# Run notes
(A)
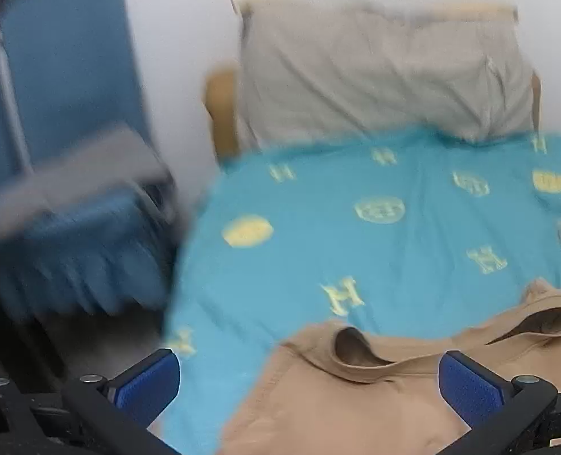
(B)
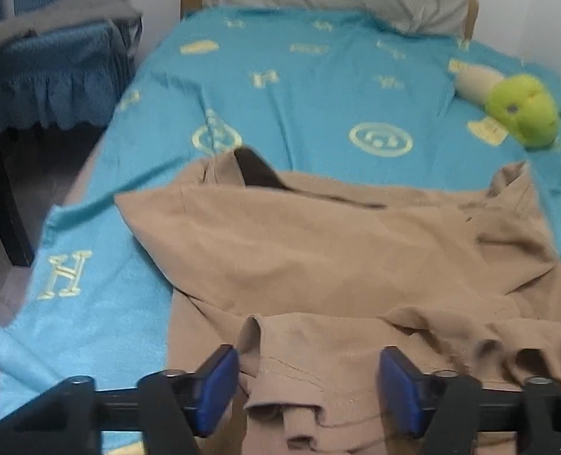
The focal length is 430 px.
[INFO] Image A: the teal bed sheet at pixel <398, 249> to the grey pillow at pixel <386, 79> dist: 45.8 cm
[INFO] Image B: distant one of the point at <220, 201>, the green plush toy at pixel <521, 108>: the green plush toy at pixel <521, 108>
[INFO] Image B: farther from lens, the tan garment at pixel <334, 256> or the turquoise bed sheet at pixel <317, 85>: the turquoise bed sheet
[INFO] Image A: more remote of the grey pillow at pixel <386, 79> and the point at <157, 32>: the point at <157, 32>
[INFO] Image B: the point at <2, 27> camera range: 79.2 cm
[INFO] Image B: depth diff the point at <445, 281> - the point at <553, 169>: -23.5 cm
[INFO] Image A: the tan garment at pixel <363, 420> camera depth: 22.6 cm
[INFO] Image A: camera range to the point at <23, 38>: 85.0 cm
